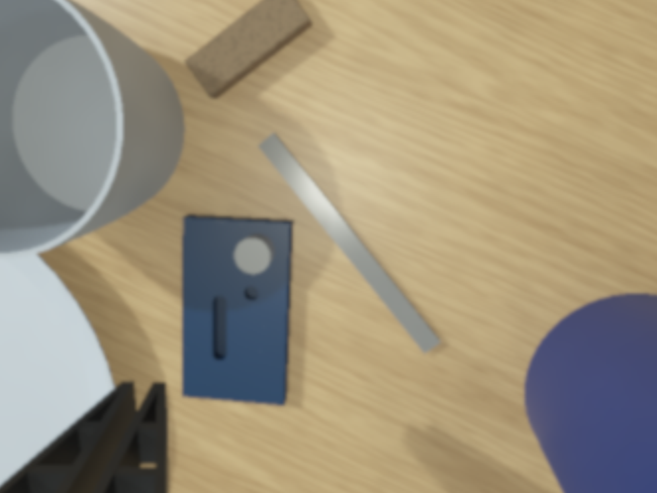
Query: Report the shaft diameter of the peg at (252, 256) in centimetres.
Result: 1.6
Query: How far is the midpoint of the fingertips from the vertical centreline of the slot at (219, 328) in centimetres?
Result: 1.1
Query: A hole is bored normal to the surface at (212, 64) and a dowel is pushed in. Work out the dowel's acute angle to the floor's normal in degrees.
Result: 0
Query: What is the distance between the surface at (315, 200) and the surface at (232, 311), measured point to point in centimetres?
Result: 6.3
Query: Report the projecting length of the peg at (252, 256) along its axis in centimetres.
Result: 1.2
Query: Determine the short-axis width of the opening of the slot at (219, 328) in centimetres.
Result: 0.7
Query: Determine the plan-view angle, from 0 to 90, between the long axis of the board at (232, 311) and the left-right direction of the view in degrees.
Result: 87
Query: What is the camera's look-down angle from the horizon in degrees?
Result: 79
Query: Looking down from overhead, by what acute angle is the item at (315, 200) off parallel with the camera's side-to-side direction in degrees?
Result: 51
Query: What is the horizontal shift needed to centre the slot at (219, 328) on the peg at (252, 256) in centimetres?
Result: 4.1
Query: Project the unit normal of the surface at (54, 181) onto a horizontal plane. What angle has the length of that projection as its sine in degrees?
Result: 1
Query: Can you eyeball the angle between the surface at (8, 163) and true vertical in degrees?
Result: 7
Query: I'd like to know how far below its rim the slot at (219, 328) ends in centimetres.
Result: 0.7
